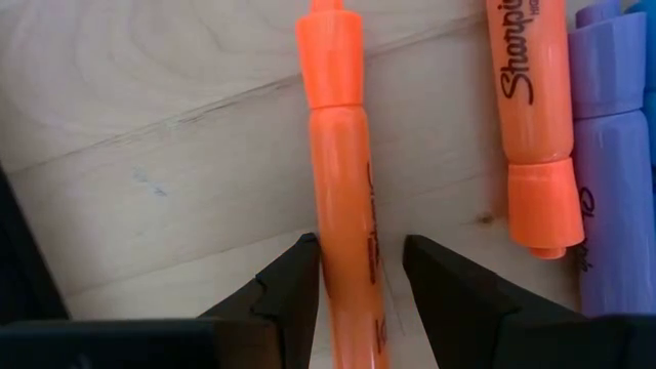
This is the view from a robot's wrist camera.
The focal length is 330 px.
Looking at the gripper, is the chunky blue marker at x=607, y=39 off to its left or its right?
Right.
